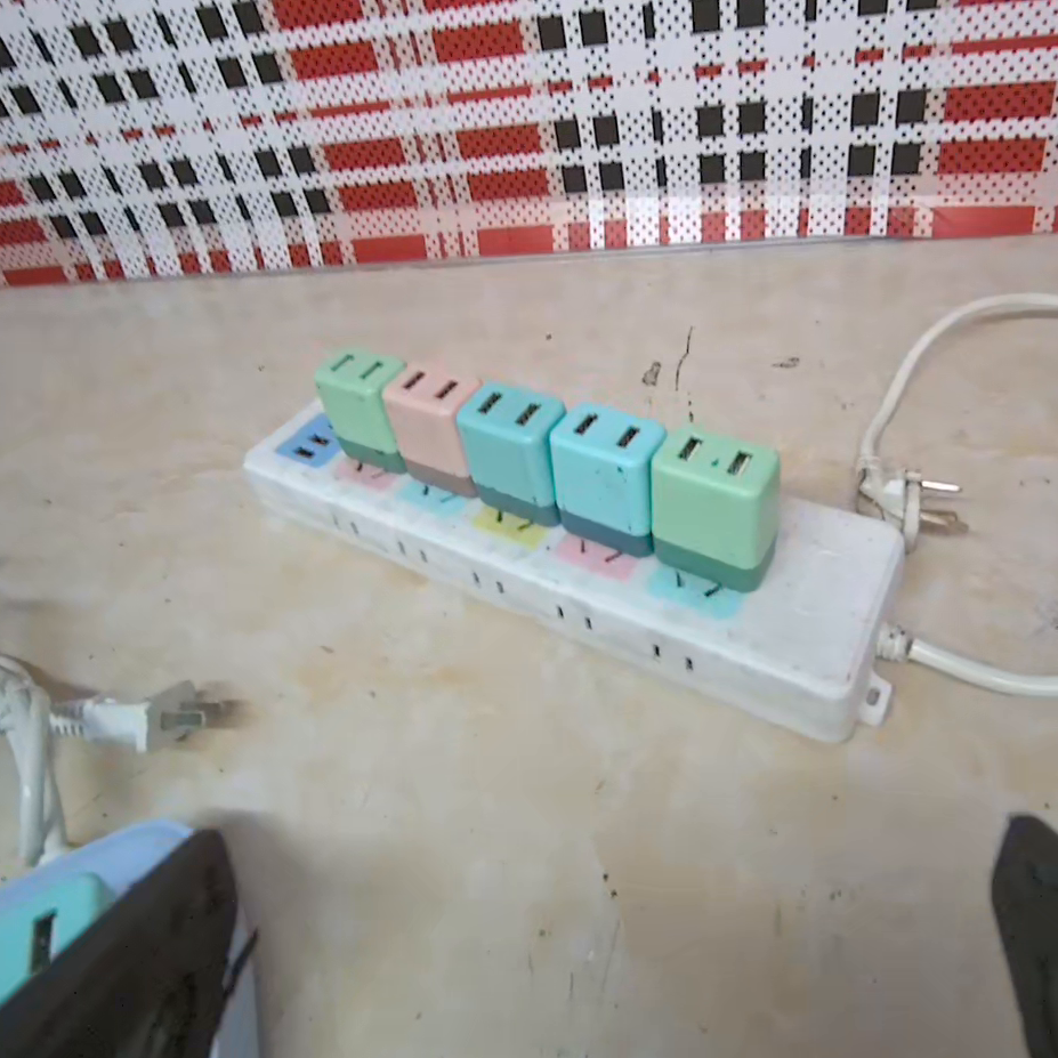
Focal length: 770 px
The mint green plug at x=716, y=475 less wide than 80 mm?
yes
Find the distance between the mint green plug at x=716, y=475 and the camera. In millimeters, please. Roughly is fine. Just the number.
254
